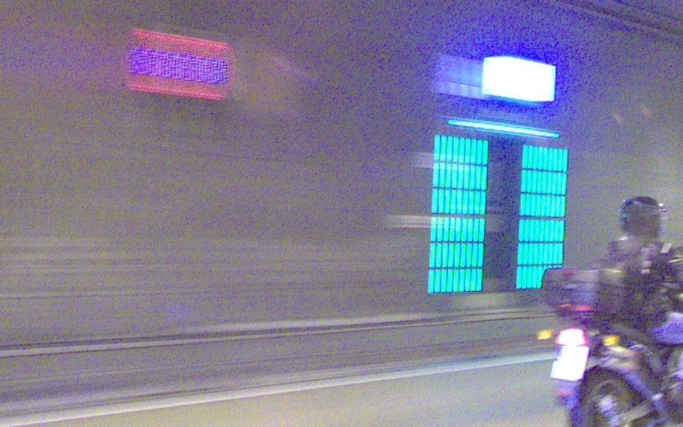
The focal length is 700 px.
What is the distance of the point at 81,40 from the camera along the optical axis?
687 cm

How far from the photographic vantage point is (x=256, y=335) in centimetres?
790

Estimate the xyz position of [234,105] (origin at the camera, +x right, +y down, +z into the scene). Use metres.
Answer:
(-1.22, -1.18, 7.88)

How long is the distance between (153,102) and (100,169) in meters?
0.90

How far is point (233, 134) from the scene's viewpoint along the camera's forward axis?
7909mm

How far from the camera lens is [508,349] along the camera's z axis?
3835mm

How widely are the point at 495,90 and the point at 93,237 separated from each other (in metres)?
6.28

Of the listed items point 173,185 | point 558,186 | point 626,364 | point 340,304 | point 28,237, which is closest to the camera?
point 626,364

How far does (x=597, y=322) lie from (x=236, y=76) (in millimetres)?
5067

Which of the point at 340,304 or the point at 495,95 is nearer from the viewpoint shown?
the point at 340,304

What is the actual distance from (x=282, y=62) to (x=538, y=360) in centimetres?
521

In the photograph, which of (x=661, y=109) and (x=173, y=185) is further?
(x=661, y=109)

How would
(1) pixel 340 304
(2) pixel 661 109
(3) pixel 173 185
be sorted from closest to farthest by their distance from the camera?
(3) pixel 173 185
(1) pixel 340 304
(2) pixel 661 109

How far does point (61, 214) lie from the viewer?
685 centimetres

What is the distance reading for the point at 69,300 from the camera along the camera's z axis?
6876mm

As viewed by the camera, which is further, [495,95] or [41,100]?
[495,95]

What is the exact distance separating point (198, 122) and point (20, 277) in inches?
95.0

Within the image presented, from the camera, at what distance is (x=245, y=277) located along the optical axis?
26.5ft

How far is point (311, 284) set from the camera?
8.63 metres

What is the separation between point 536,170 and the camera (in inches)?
437

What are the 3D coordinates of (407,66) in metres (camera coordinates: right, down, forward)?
(0.86, -1.88, 9.40)

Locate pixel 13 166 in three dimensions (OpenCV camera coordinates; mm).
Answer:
(-3179, -436, 6547)

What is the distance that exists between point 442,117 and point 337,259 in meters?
2.54
